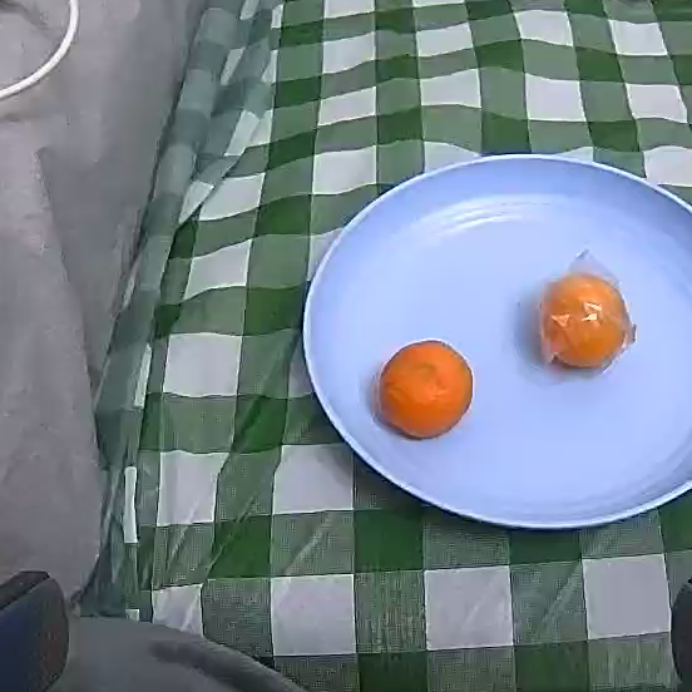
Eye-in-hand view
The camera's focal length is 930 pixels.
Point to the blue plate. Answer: 651,471
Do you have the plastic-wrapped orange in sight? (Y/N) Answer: Y.
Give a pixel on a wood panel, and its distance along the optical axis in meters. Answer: I can't spot any wood panel.
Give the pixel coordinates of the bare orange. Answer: 426,386
